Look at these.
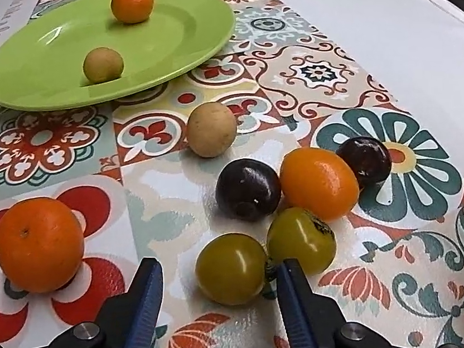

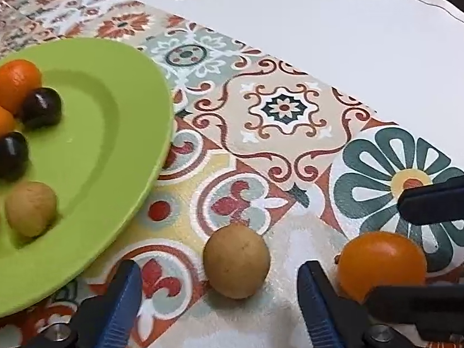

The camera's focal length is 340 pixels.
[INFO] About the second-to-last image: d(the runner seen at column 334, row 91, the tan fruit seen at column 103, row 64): 16cm.
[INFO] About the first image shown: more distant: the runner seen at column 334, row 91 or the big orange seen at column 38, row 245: The runner.
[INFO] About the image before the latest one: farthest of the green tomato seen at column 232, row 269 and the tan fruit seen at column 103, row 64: The tan fruit.
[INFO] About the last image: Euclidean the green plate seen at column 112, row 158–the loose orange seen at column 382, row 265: 14cm.
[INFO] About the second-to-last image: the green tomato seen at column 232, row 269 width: 3cm.
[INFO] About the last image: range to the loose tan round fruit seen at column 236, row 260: 13cm.
